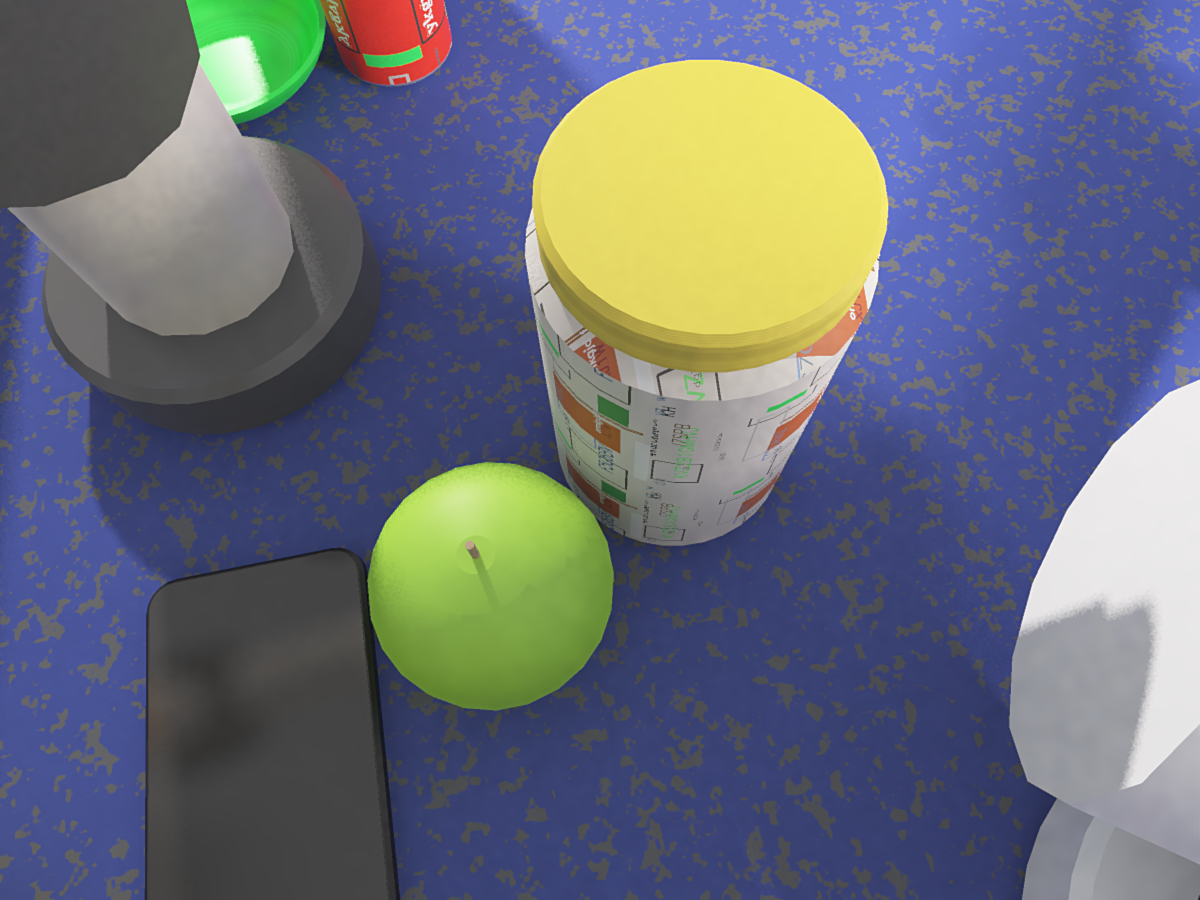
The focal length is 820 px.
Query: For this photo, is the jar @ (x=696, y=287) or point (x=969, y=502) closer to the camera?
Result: the jar @ (x=696, y=287)
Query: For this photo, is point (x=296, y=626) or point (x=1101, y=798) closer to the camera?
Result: point (x=1101, y=798)
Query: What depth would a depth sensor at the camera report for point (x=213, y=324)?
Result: around 29.4 centimetres
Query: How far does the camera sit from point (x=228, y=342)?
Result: around 29.5 centimetres
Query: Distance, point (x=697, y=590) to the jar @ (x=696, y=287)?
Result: around 15.0 centimetres
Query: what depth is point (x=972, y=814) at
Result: around 26.5 centimetres
